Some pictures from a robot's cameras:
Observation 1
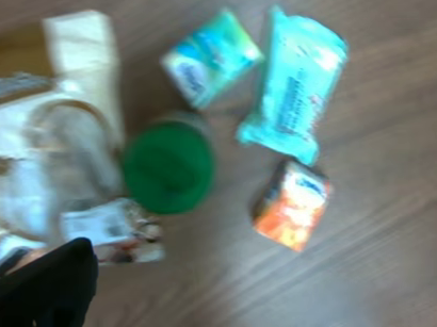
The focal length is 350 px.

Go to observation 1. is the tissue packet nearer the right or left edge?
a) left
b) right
b
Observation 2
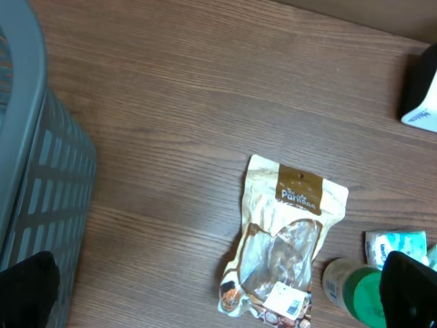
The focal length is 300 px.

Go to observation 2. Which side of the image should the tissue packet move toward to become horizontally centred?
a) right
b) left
b
